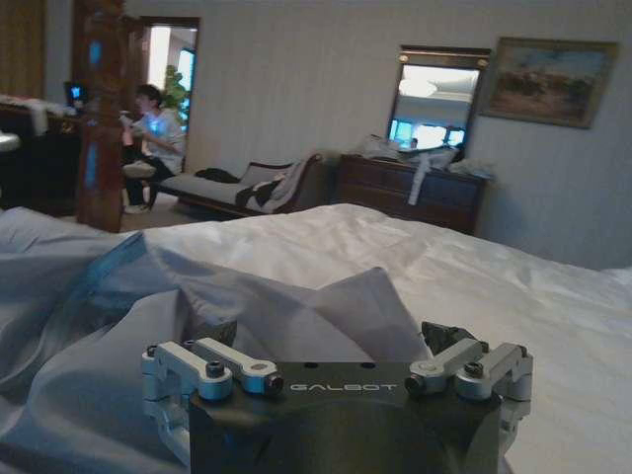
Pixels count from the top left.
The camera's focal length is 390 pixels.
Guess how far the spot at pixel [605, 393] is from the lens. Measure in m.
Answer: 0.45
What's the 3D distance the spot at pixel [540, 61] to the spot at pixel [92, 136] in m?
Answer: 3.35
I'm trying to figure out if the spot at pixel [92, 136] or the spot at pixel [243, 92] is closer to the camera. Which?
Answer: spot at pixel [92, 136]
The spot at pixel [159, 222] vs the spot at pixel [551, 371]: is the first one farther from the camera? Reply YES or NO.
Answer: YES
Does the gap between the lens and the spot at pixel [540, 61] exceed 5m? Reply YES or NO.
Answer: NO
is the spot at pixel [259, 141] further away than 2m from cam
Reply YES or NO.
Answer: YES
